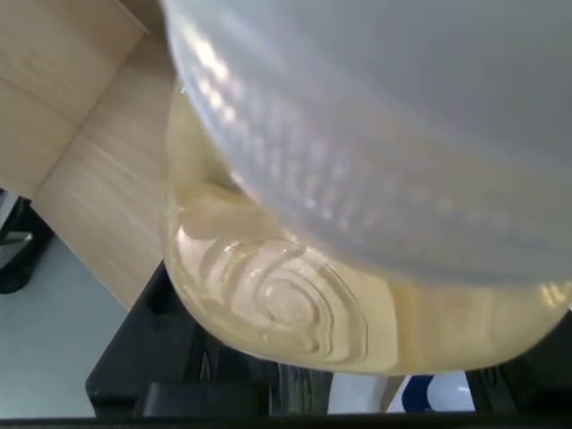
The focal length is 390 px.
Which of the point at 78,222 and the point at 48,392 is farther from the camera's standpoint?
the point at 48,392

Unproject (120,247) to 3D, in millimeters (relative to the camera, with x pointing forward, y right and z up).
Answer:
(479, -201, -40)

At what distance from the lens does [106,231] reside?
19.75 inches

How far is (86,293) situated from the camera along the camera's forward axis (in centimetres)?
145.4

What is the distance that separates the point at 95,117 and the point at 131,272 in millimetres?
294

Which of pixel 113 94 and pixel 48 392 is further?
pixel 48 392

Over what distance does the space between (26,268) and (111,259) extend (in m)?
1.345

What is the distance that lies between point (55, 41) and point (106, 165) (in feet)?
0.584

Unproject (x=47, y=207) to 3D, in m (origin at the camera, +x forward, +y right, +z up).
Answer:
(0.578, -0.351, 0.010)

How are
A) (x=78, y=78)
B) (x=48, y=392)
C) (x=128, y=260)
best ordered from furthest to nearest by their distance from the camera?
(x=48, y=392), (x=78, y=78), (x=128, y=260)

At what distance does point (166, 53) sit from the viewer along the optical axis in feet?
1.996

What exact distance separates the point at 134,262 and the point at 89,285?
1.162 m

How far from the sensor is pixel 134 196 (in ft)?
1.661

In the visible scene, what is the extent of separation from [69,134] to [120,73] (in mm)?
122

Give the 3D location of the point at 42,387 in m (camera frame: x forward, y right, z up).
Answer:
(1.352, -0.839, -0.599)

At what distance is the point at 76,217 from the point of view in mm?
539

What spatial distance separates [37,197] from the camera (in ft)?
1.963

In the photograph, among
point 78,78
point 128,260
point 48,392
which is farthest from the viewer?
point 48,392

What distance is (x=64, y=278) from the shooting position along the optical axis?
5.018ft

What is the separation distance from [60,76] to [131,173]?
0.601 feet

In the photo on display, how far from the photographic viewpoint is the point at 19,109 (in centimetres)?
53.8

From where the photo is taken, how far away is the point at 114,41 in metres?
0.585

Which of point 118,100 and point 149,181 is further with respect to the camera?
point 118,100
